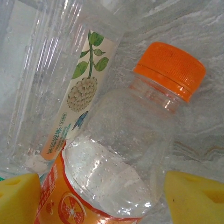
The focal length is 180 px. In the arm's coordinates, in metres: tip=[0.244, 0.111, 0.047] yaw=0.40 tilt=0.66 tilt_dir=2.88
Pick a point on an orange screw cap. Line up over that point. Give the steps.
Orange screw cap: pixel (171, 69)
Going straight down, the gripper lands at: (102, 181)
Offset right in the picture ≈ 0.033 m
Offset up in the picture ≈ 0.053 m
Picture right, in the arm's axes = (cos(yaw), sin(yaw)) = (cos(0.40), sin(0.40)) = (0.921, 0.389)
Picture up, in the arm's axes = (-sin(yaw), cos(yaw)) = (-0.389, 0.921)
Move = offset right · picture right + offset up · picture up = 0.033 · (0.921, 0.389) + 0.053 · (-0.389, 0.921) = (0.010, 0.062) m
Target = tip + move = (0.244, 0.111) + (0.010, 0.062) = (0.254, 0.173) m
Length of the move = √(0.010² + 0.062²) = 0.063 m
Already lined up (within 0.02 m)? 0.063 ≥ 0.02, so no
